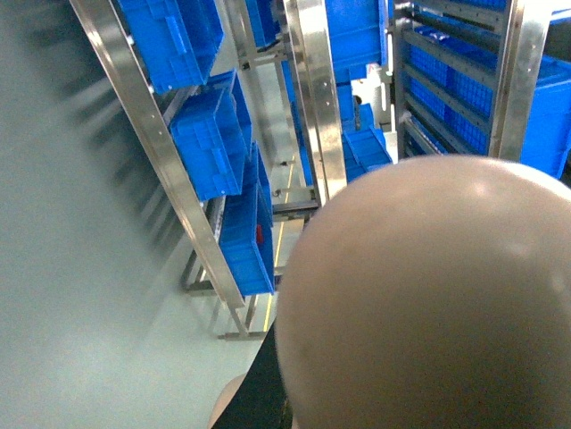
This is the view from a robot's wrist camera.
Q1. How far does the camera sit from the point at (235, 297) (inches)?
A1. Approximately 65.7 inches.

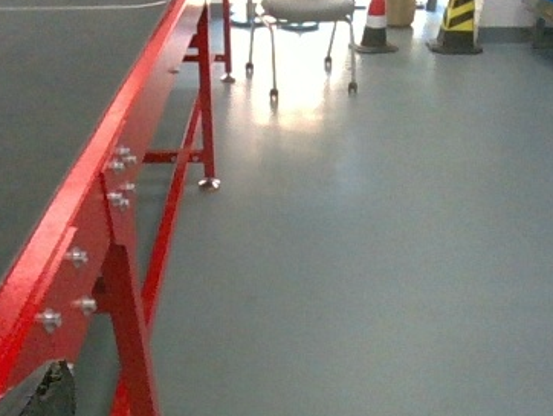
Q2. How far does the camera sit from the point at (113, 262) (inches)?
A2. Approximately 31.1 inches.

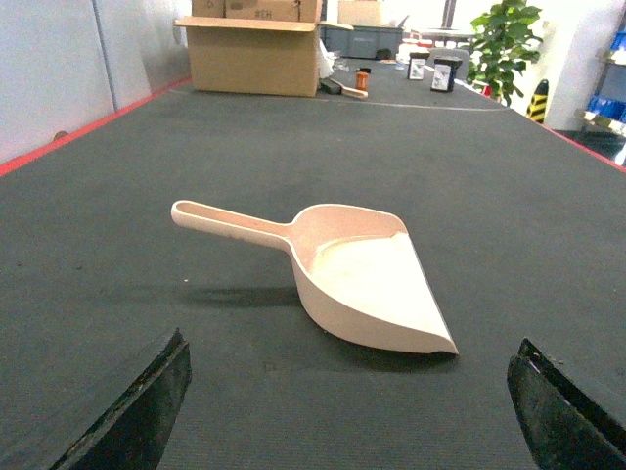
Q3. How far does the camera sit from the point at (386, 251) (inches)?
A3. Approximately 20.2 inches.

